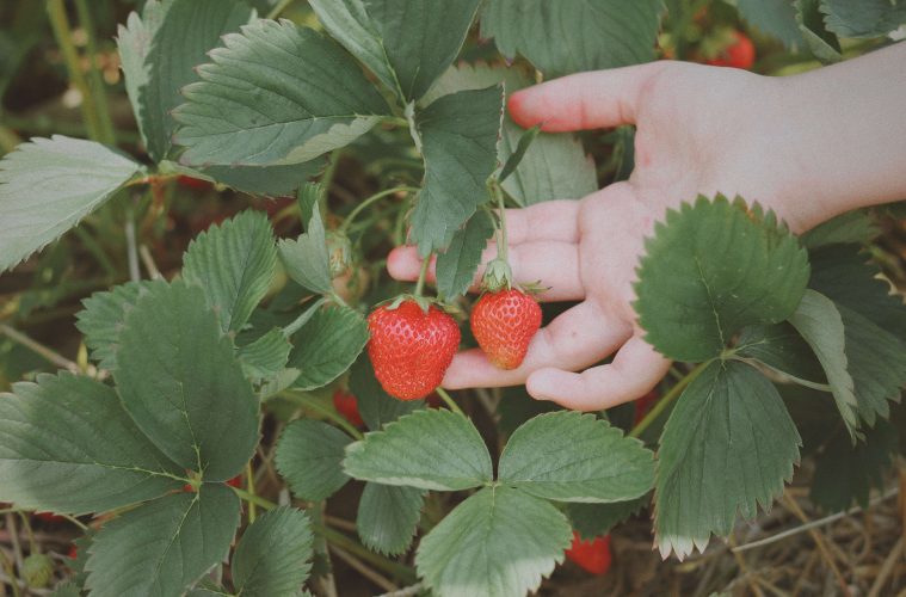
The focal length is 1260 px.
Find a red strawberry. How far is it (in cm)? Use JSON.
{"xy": [411, 348], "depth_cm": 40.7}
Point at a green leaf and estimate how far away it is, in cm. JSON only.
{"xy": [273, 100], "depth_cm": 41.8}
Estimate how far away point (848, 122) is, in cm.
41.4
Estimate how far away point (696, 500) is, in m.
0.389
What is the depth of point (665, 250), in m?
0.374
